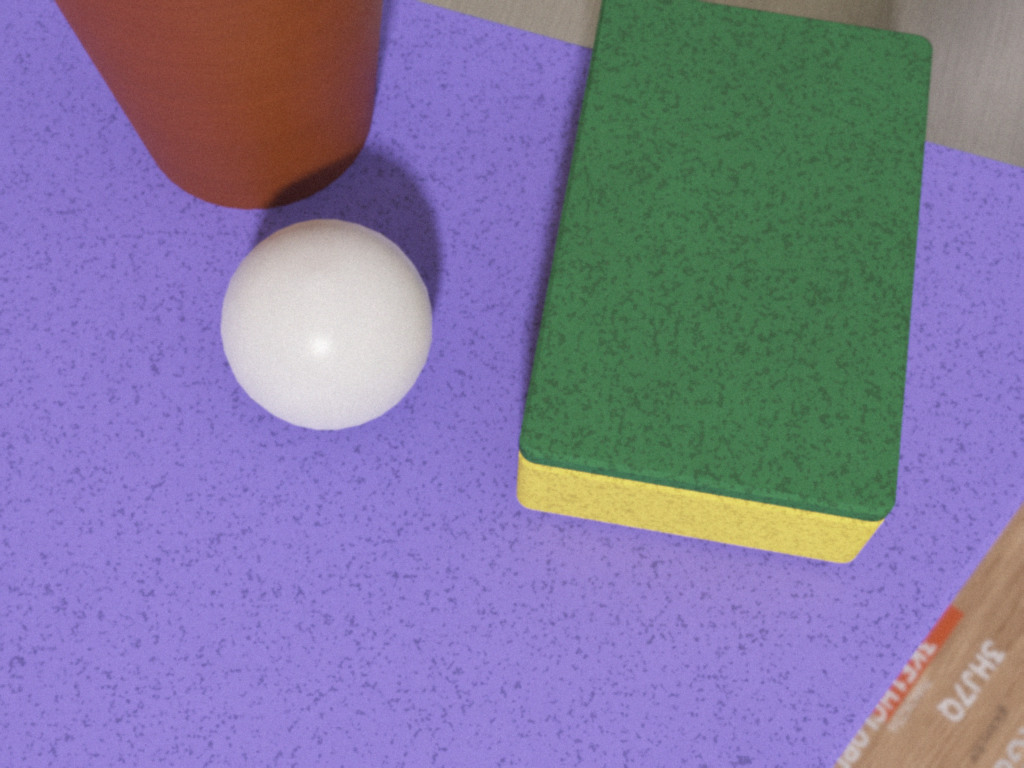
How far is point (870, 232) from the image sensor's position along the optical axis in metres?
0.309

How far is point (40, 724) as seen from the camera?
0.302 m

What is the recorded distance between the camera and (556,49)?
14.44 inches

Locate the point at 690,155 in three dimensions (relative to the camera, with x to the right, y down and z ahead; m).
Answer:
(0.037, -0.047, 0.316)

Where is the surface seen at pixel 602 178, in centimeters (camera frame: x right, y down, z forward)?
(1.8, -4.2, 31.3)

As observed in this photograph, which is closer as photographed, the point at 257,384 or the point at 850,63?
the point at 257,384

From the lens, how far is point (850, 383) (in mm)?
296

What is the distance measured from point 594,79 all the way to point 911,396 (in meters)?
0.097

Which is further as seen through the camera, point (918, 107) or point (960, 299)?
point (960, 299)

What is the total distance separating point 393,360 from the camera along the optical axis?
30.0cm

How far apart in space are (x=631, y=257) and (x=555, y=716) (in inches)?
3.64

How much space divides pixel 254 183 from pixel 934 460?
158mm

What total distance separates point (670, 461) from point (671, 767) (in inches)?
2.43

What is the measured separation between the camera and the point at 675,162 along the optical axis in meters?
0.315

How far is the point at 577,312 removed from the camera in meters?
0.301

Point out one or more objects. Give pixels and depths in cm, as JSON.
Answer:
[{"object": "sponge", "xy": [732, 280], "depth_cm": 30.4}]

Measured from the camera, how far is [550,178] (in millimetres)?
353

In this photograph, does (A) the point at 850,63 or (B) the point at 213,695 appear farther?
(A) the point at 850,63
